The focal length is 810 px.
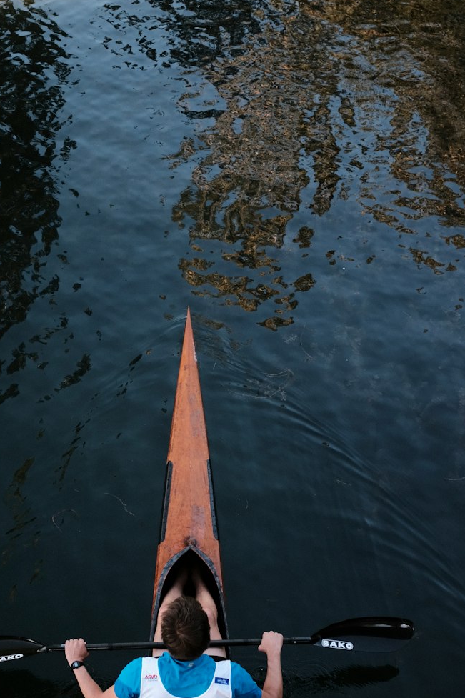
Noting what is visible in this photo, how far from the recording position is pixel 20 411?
8.20 m

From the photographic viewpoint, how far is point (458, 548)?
7.25 m

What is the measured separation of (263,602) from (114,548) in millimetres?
1359

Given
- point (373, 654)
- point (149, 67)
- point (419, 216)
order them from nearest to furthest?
1. point (373, 654)
2. point (419, 216)
3. point (149, 67)

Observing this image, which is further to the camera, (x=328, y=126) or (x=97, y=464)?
(x=328, y=126)

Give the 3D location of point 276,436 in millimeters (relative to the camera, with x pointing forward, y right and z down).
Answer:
(8100, 436, 875)

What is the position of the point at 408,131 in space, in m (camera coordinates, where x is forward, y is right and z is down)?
(12.71, 2.69, -3.33)

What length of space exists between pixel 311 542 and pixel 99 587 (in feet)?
6.23

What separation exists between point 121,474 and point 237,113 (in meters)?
7.19

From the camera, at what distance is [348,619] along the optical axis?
6.41 m

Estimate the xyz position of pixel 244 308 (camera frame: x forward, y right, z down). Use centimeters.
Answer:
(958, 14, -47)

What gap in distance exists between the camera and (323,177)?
11.8 meters

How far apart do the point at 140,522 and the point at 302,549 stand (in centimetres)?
145

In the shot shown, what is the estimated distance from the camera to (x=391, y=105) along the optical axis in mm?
13228

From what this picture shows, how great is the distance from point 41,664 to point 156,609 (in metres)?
0.99

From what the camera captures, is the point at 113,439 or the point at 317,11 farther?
the point at 317,11

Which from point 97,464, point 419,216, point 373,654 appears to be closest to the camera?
point 373,654

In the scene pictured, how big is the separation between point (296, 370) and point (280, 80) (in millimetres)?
6673

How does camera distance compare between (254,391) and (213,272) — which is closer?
(254,391)

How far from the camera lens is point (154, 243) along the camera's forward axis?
34.6ft

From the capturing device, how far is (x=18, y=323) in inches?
365

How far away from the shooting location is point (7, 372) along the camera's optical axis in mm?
8641

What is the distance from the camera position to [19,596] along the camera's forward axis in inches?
260
